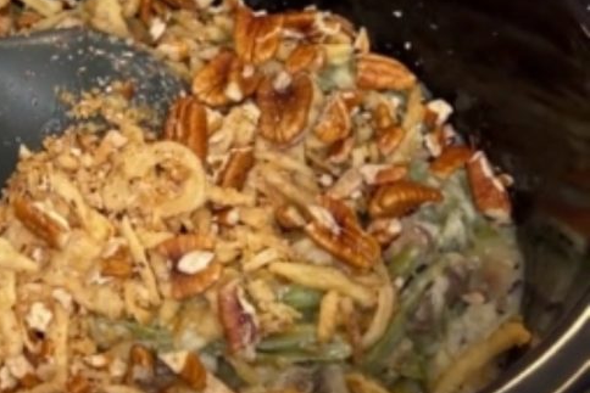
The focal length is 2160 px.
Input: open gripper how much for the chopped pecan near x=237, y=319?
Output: 1.3cm.
